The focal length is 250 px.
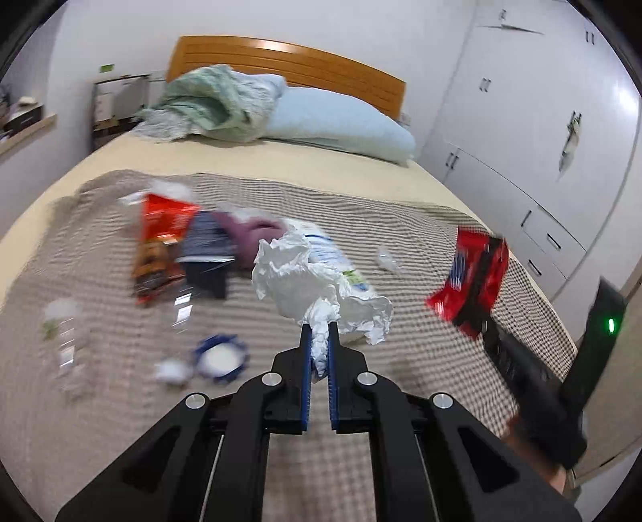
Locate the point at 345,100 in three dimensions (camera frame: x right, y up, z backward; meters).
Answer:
(0.150, 0.903, -1.089)

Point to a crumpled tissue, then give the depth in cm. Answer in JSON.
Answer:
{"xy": [305, 277], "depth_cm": 13.9}

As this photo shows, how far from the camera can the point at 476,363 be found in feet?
1.131

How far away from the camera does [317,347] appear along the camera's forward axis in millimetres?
114

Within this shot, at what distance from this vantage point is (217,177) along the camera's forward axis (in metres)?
0.575

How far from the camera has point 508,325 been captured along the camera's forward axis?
0.458m

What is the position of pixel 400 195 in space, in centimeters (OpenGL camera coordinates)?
(31.0, 27.8, -85.7)

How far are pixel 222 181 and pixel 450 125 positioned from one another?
197.6 centimetres

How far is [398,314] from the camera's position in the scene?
15.32 inches

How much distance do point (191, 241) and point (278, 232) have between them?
0.119 metres

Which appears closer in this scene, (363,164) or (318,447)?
(318,447)

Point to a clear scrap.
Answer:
[387, 259]

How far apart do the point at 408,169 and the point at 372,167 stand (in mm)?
345

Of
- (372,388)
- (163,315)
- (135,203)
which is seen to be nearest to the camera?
(372,388)

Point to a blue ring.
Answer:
[221,357]

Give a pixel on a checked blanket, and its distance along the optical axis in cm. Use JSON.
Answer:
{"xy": [421, 241], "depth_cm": 61.7}

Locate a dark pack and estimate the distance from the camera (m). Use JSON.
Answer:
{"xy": [209, 257], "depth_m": 0.264}

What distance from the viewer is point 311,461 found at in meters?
0.184

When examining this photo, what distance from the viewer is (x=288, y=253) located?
0.150 meters

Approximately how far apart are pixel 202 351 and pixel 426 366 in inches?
11.78

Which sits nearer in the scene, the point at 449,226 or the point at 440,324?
the point at 440,324

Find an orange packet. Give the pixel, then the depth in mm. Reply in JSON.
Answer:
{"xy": [161, 225], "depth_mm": 268}

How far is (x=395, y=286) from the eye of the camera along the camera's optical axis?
44.3cm
